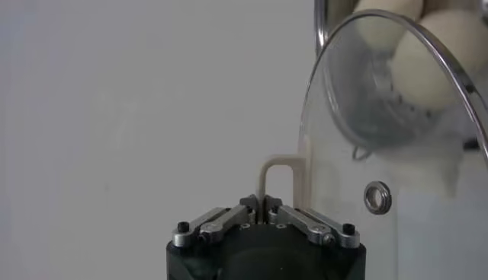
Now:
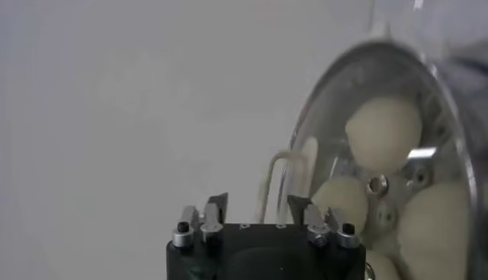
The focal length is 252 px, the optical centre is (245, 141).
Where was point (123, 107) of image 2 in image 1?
[130, 30]
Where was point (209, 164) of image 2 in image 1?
[233, 59]
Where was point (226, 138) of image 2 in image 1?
[241, 26]
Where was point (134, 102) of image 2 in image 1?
[139, 20]
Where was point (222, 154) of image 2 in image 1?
[243, 44]
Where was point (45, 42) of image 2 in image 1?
out of view
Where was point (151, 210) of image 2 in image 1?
[194, 120]
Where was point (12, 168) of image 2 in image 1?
[62, 119]
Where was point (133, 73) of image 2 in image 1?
out of view
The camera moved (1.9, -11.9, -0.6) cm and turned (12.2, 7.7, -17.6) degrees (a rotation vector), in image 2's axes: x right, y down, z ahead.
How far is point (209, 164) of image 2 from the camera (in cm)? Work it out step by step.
Same point in image 1: (233, 59)
Lens distortion: small
Without the rotation = (233, 59) rotated by (-12.2, -7.7, 17.6) degrees = (217, 109)
Disparity in y = 109 - 164 = -55 px
Pixels from centre = 109 - 141 = -32 px
Depth = (focal length * move down - pixels from centre * move ahead) / disparity = (252 * (-11.9) - (-32) * (-0.6)) / (-55) = (-2998.8 - 19.2) / (-55) = -3018 / (-55) = 54.9 cm
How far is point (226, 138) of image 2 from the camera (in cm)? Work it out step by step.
Same point in image 1: (241, 26)
Lens distortion: small
Without the rotation = (241, 26) rotated by (-12.2, -7.7, 17.6) degrees = (234, 84)
Disparity in y = 84 - 138 = -54 px
Pixels from centre = 84 - 141 = -57 px
Depth = (focal length * move down - pixels from centre * move ahead) / disparity = (252 * (-11.9) - (-57) * (-0.6)) / (-54) = (-2998.8 - 34.2) / (-54) = -3033 / (-54) = 56.2 cm
